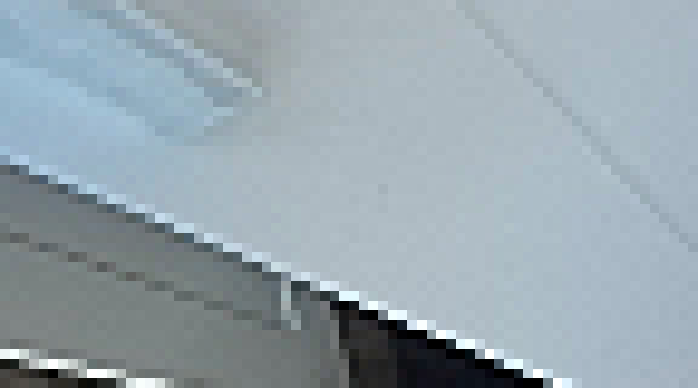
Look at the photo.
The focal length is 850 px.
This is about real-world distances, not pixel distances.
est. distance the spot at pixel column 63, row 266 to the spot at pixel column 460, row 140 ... 0.565 m
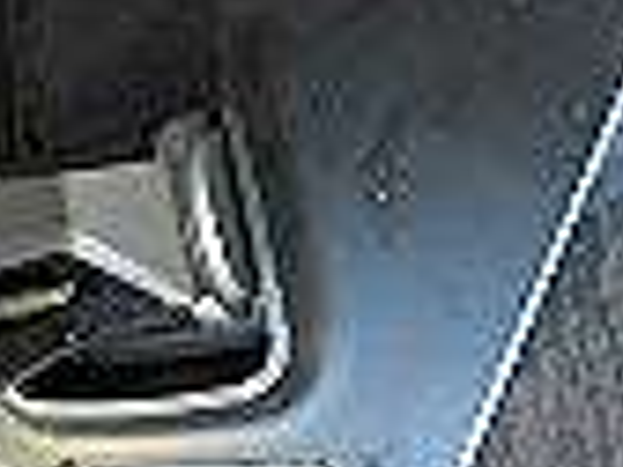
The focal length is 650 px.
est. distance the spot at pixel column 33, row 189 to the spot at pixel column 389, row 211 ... 0.230 m
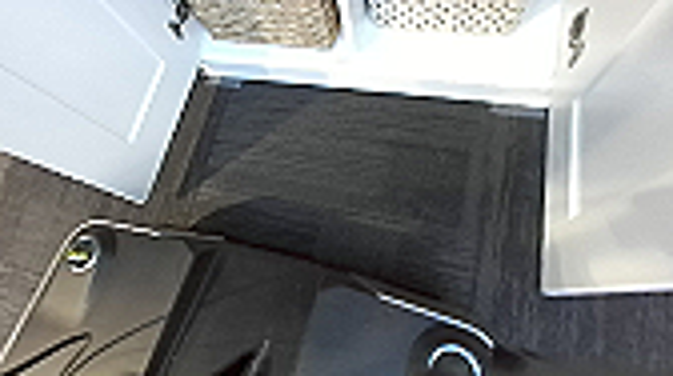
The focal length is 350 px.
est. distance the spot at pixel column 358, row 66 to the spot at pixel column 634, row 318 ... 0.717 m
